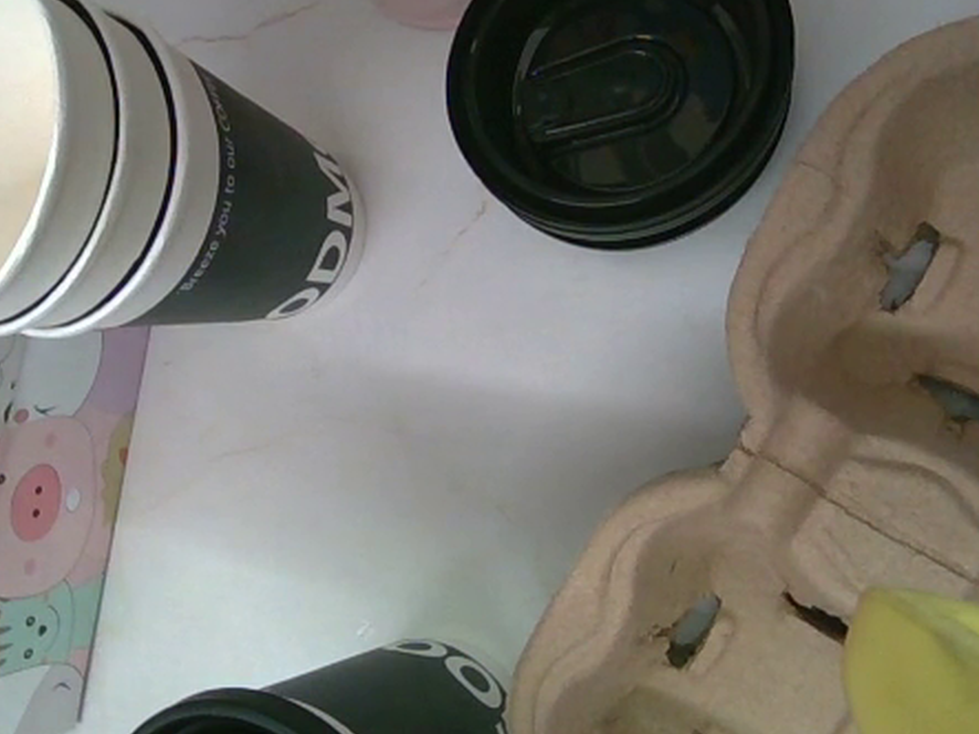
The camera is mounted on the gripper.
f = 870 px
Would pulling the brown cardboard carrier to the right bring it closer to the centre of the photo?
A) no
B) yes

A) no

Is the brown cardboard carrier lost if only the right half of the frame is kept?
A) yes
B) no

B) no

